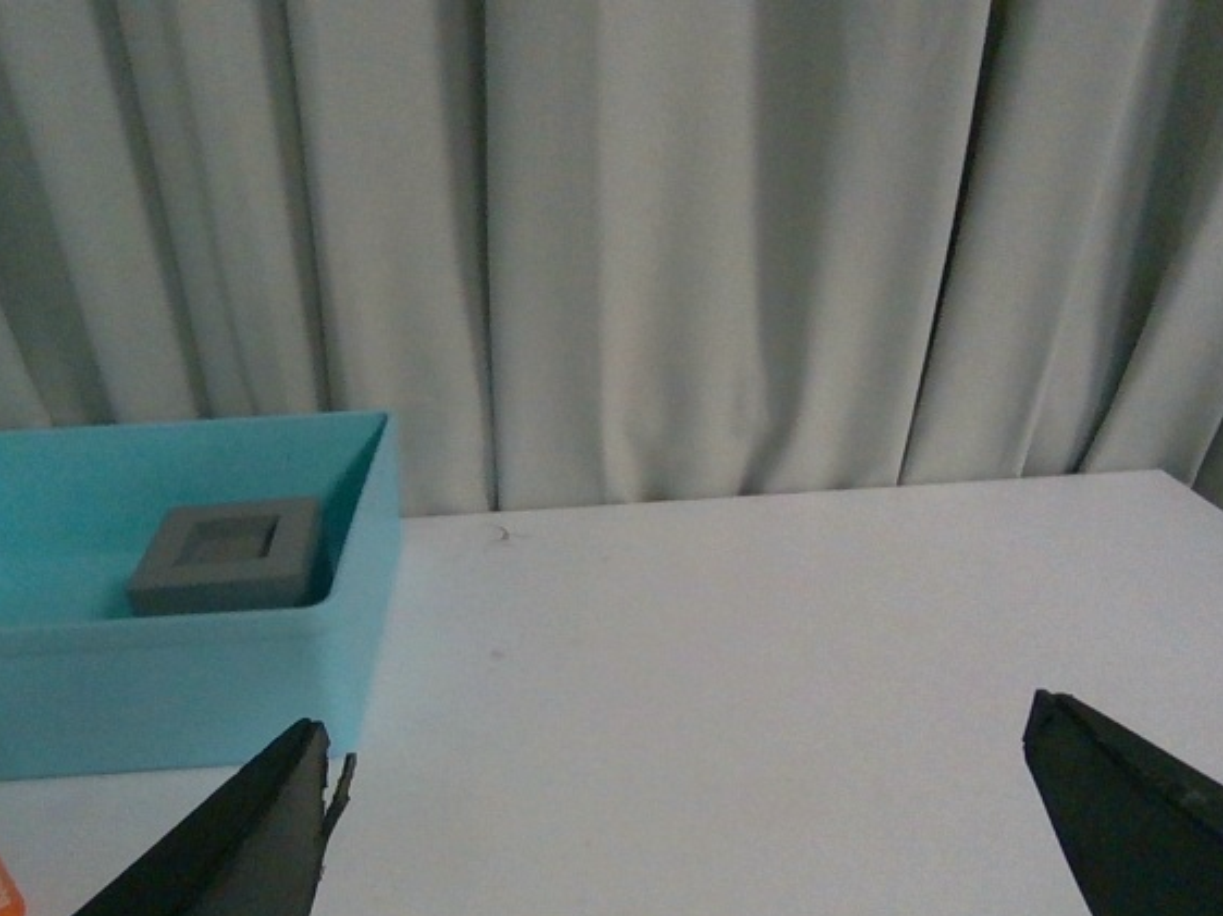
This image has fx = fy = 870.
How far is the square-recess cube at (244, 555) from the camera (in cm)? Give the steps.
Physical span ≈ 9.4 cm
Opposite edges: (140, 562), (316, 551)
Apparent span = √((316 − 140)² + (562 − 551)²) = 176 px
Depth = focal length × physical span ÷ apparent span = 870 × 9.4 ÷ 176 = 46.5 cm
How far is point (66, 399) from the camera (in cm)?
62.0
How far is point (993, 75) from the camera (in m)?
0.525
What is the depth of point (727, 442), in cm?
67.4
